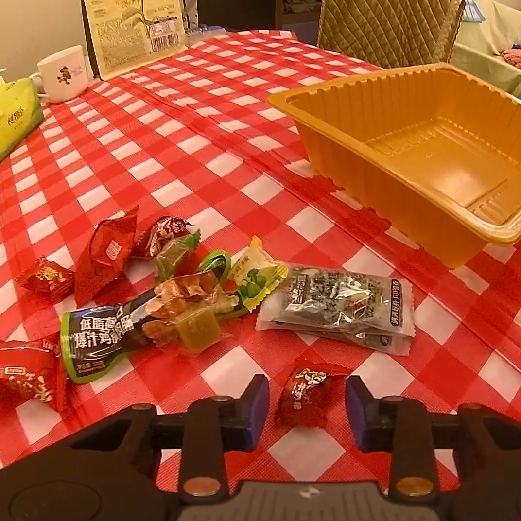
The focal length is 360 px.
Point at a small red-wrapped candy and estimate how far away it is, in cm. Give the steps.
Position in the image: (306, 398)
Edges: (295, 426), (325, 362)
Apparent size = √((325 - 295)² + (426 - 362)²) = 71 px
Real size ≈ 3.6 cm
Distance from the camera = focal length × real size / apparent size = 360 × 3.6 / 71 = 18.3 cm
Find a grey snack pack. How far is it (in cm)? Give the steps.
Position in the image: (338, 309)
Edges: (271, 294), (413, 310)
Apparent size = √((413 - 271)² + (310 - 294)²) = 143 px
Real size ≈ 8.0 cm
Distance from the camera = focal length × real size / apparent size = 360 × 8.0 / 143 = 20.1 cm
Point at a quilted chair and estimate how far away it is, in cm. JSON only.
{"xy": [391, 21], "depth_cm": 77.6}
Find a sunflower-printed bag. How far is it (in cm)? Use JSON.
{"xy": [133, 23], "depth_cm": 47.0}
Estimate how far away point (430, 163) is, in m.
0.33
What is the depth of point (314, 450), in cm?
16.7
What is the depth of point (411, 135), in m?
0.36
